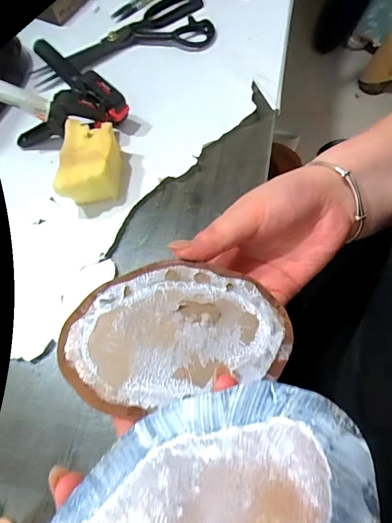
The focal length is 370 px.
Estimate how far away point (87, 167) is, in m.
0.353
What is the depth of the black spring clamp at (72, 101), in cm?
40.0
